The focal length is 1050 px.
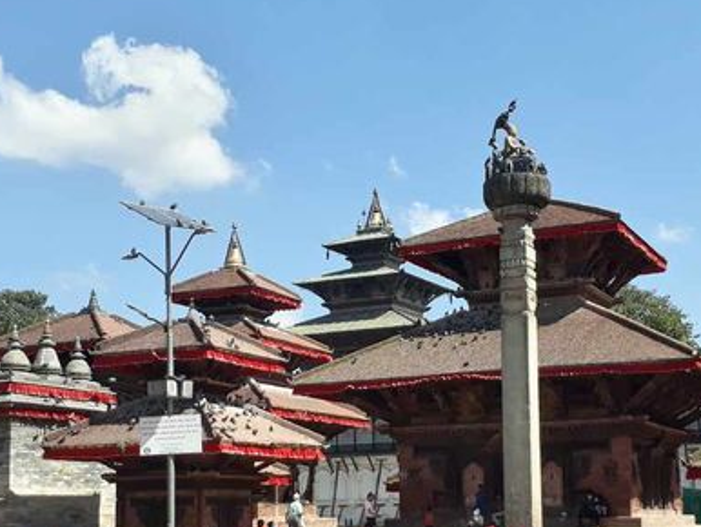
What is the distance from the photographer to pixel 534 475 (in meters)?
17.3

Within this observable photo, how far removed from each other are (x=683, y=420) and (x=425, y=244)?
357 inches

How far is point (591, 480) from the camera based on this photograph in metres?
26.6

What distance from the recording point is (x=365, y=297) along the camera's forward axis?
56175mm

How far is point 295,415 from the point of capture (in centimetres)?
3398

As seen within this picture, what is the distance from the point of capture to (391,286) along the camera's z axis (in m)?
55.4

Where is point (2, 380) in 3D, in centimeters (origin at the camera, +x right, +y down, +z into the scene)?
(-1003, 340, 3043)

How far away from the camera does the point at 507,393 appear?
58.2 feet

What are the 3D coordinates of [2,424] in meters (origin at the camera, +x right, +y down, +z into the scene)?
(-10.02, 4.65, 30.27)

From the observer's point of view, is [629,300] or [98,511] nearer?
[98,511]

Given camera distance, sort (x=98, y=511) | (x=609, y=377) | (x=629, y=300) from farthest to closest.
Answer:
(x=629, y=300) → (x=98, y=511) → (x=609, y=377)

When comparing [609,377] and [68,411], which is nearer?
[609,377]

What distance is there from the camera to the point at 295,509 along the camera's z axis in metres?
29.2

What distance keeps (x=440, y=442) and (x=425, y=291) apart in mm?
29761

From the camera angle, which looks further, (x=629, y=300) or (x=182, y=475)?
(x=629, y=300)

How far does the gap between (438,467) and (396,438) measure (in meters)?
1.65

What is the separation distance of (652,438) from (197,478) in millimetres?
12108

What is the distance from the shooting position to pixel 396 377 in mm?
27952

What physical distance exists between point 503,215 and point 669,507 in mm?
14746

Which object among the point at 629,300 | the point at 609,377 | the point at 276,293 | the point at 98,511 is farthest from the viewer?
the point at 629,300

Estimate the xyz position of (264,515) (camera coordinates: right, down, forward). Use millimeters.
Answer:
(-2845, 8284, 34072)

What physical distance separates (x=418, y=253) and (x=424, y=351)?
3508 millimetres

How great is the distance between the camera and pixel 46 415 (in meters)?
30.7
